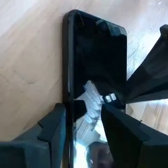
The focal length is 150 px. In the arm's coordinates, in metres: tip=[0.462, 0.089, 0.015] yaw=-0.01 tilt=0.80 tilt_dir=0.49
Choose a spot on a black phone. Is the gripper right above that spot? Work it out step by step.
Black phone: pixel (99, 56)
Where the gripper would land: (86, 111)
Offset right in the picture ~ 0.012 m
Offset up in the picture ~ 0.041 m
Picture right, in the arm's axes = (cos(yaw), sin(yaw)) = (cos(-0.01), sin(-0.01)) = (1.000, -0.010)
Picture up, in the arm's axes = (-sin(yaw), cos(yaw)) = (0.010, 1.000)
Move = offset right * picture right + offset up * picture up = 0.012 * (1.000, -0.010) + 0.041 * (0.010, 1.000) = (0.012, 0.041) m
Target = tip + move = (0.462, 0.089) + (0.012, 0.041) = (0.474, 0.130) m
Length of the move = sqrt(0.012**2 + 0.041**2) = 0.043 m
Lined up (within 0.02 m)? 0.043 >= 0.02, so no
